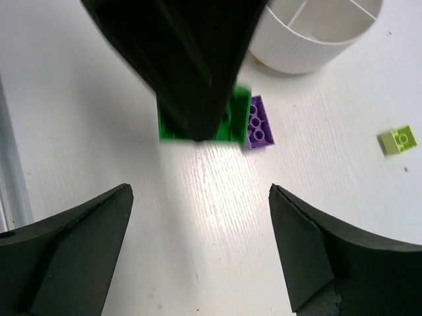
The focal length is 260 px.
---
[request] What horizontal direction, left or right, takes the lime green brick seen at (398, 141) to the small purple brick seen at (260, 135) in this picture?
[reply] Left.
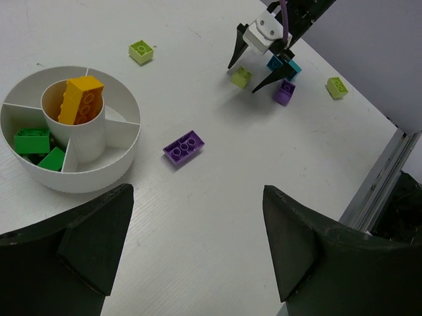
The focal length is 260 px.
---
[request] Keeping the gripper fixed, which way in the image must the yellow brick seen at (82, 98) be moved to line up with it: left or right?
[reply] Right.
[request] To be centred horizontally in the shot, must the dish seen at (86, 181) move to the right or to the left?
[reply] Right.
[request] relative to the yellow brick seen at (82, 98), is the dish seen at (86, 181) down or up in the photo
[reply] Down.
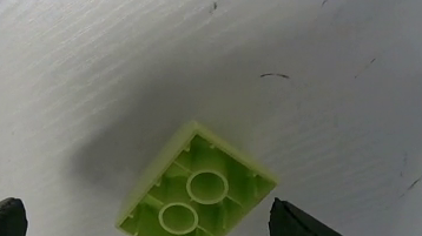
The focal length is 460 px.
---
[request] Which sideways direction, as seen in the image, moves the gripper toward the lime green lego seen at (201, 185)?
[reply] Right.
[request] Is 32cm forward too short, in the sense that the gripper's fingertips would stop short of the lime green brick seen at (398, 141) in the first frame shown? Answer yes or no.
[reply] No.
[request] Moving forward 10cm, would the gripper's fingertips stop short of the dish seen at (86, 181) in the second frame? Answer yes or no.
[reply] No.
